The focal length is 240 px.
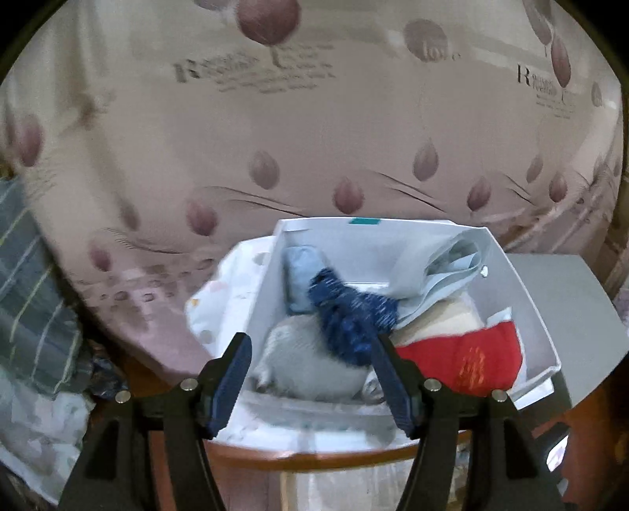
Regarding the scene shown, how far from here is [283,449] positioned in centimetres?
19.8

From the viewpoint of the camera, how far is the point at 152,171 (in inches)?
13.43

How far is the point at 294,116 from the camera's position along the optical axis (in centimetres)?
32.5

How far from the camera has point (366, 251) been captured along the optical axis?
32.7 cm

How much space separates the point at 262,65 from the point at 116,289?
0.568m

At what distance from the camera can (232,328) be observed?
31.6cm

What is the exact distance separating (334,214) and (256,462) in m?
0.436

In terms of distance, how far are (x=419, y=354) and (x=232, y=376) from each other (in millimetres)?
153

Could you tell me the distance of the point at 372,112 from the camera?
0.319 m

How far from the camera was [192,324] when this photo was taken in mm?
459

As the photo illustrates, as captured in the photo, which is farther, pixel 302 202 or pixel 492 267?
pixel 302 202

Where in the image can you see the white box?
(523,299)

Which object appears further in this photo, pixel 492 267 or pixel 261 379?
pixel 492 267

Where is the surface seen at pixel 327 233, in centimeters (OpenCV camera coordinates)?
(2.2, -4.8, 31.5)

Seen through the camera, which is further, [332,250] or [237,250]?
[237,250]

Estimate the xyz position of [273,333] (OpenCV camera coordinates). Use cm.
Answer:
(-3.7, 6.2, 23.2)

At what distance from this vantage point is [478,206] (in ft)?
1.441

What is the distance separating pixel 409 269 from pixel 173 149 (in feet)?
1.336
